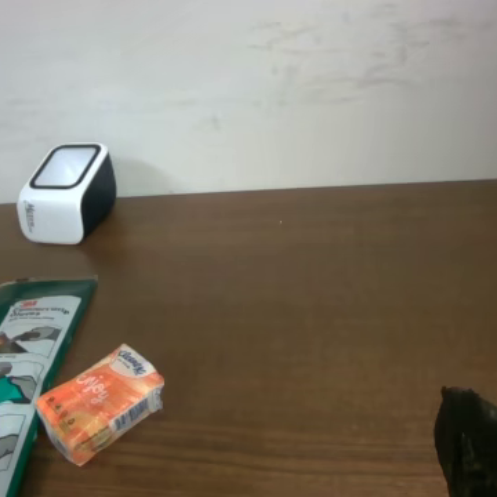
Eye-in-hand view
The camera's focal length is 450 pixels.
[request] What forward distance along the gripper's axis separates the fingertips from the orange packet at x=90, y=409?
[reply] ~14.2 cm.
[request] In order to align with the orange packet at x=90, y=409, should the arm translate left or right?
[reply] Left.
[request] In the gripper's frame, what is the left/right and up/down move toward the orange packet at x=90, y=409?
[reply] Left by 7.3 cm; down by 13.9 cm.
